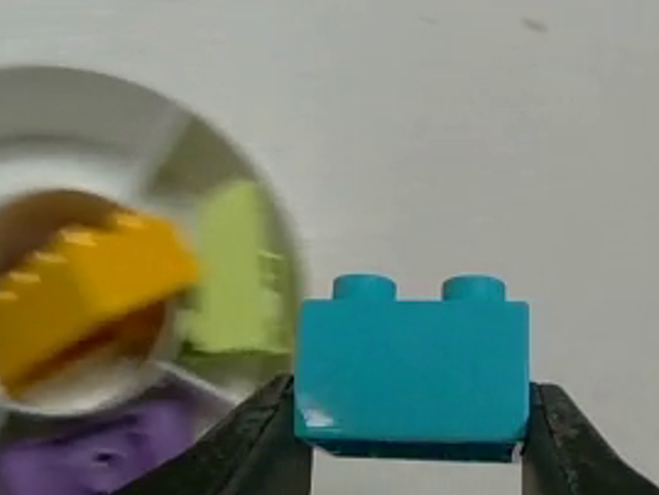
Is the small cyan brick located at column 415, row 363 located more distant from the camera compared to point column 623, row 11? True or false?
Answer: false
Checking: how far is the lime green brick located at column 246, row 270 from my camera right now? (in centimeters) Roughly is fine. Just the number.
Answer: 28
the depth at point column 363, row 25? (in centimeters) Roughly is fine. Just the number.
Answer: 44
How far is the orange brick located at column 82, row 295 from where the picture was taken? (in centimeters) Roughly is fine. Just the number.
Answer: 25
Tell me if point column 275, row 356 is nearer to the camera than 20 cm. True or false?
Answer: false
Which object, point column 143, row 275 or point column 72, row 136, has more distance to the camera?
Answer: point column 72, row 136
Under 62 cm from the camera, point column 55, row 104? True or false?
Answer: true
